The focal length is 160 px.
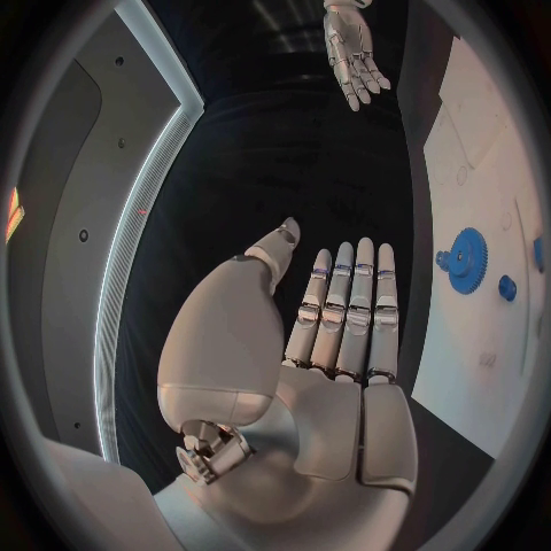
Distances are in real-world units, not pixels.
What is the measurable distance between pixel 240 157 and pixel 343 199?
55.5 cm

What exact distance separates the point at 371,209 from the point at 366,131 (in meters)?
0.35

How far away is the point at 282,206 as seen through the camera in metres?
0.62

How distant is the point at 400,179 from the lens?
0.48m

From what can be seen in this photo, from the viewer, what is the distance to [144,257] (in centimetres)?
88.7

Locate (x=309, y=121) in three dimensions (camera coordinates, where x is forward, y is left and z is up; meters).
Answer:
(0.638, -0.159, 0.633)

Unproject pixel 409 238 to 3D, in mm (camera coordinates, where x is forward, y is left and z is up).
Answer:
(459, -491, 116)

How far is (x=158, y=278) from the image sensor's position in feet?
2.59

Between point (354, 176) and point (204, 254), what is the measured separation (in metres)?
0.72

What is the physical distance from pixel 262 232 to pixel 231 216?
0.586 feet

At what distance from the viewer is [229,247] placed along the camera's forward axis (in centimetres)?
66.5

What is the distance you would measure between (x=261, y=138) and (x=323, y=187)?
42.5cm

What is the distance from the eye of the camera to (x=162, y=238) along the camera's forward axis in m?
0.84

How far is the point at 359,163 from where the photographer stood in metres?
0.54

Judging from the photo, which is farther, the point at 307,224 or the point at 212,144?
the point at 212,144

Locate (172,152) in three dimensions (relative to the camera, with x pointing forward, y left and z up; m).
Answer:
(0.949, 0.855, 0.813)

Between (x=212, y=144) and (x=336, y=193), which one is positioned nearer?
(x=336, y=193)

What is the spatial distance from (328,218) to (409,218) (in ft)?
1.09

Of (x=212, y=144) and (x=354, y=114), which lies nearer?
(x=354, y=114)

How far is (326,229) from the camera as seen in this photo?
557mm

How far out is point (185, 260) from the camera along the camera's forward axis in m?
0.74
